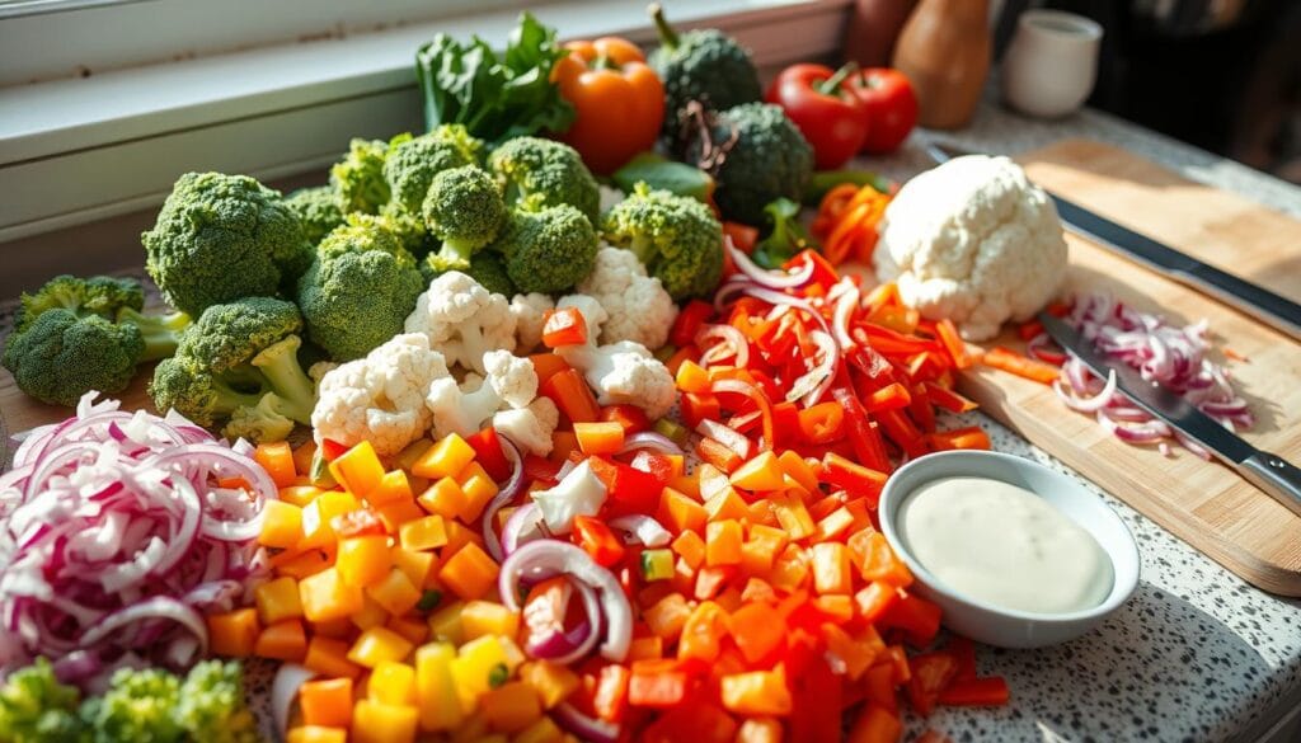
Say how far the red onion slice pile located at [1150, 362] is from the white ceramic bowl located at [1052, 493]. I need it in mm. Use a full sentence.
The actual distance between the red onion slice pile located at [1150, 362] and the white ceramic bowl located at [1052, 493] is close to 139 millimeters.

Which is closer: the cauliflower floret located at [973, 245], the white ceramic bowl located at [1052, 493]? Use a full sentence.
Between the white ceramic bowl located at [1052, 493] and the cauliflower floret located at [973, 245], the nearer to the camera turns out to be the white ceramic bowl.

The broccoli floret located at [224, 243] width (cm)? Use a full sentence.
The width across the broccoli floret located at [224, 243] works out to 8.4 centimeters.

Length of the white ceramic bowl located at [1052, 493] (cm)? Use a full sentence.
From one end to the other, the white ceramic bowl located at [1052, 493] is roughly 12.8 centimeters.

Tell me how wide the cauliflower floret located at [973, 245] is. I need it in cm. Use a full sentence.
Edge to edge, the cauliflower floret located at [973, 245] spans 11.3 centimeters.

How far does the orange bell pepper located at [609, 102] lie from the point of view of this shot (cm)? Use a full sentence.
In this image, the depth of the orange bell pepper located at [609, 102] is roughly 85.8 centimeters.

